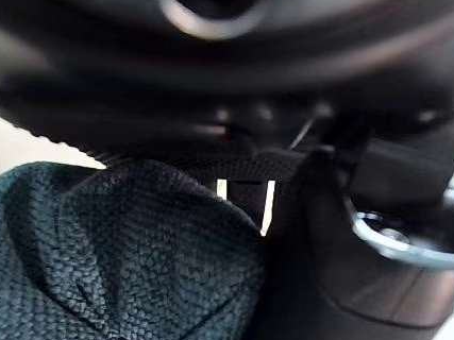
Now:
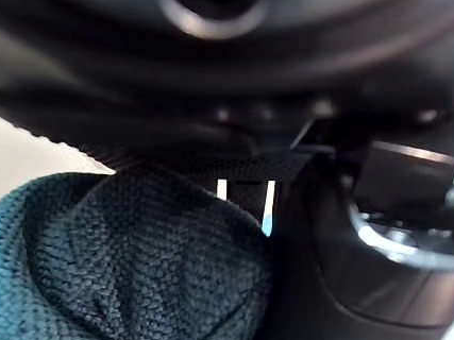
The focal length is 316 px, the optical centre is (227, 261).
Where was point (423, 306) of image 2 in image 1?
moved
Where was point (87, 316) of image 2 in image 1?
moved
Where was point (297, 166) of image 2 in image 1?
on the gripper
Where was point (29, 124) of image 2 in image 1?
on the gripper
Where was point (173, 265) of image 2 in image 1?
moved
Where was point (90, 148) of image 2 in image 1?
on the gripper
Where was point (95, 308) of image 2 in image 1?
moved
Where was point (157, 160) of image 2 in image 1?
on the gripper
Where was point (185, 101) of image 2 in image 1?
on the gripper
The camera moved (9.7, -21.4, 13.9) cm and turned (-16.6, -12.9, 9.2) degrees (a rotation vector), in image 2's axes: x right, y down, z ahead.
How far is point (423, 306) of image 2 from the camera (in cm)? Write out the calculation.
In image 1: it moved, so can't triangulate
Depth ≈ 4.5 cm
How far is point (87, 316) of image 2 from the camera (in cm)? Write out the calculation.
In image 1: it moved, so can't triangulate
Depth ≈ 5.2 cm
